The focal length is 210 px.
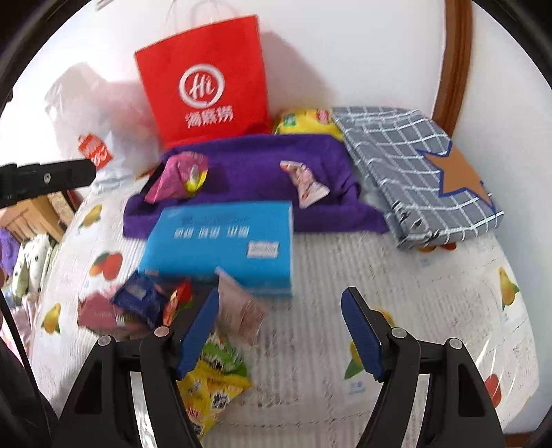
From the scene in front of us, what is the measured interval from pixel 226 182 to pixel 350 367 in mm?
312

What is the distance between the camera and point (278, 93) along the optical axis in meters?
0.403

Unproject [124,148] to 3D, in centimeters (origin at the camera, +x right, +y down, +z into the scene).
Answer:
(-32.2, -17.9, 32.4)

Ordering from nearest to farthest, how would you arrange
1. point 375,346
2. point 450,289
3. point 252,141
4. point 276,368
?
point 375,346, point 276,368, point 450,289, point 252,141

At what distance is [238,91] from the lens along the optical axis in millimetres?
302

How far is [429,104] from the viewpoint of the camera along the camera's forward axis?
0.390 meters

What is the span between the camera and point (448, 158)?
30.2 cm

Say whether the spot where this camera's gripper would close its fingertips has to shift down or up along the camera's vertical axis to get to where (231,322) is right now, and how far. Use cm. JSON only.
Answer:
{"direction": "down", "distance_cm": 3.9}

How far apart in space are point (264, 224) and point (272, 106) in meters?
0.368

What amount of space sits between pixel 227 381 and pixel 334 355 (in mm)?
98

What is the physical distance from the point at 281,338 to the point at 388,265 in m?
0.146

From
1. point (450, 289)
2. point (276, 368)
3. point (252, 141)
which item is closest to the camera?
point (276, 368)

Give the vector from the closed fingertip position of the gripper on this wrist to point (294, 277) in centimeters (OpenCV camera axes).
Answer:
(1.5, 1.0, 9.7)

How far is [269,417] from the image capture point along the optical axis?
13.4 cm

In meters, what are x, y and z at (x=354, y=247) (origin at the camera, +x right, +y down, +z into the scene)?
(0.089, 0.015, 0.244)

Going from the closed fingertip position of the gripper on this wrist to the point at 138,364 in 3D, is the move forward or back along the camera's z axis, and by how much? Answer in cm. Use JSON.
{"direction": "back", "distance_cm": 7.7}

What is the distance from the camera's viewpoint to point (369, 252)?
23.8cm

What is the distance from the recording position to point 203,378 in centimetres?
12.1

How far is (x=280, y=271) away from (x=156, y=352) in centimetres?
12.4

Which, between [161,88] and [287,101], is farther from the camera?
[287,101]

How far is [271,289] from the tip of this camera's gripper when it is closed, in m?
0.065

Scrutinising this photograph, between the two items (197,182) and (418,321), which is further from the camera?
(197,182)

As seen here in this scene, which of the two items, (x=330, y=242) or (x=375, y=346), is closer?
(x=375, y=346)

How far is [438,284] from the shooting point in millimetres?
199

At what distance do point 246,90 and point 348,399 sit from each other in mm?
442

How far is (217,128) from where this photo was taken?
1.181 feet

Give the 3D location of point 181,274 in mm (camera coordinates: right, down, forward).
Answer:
(-90, 36, 177)
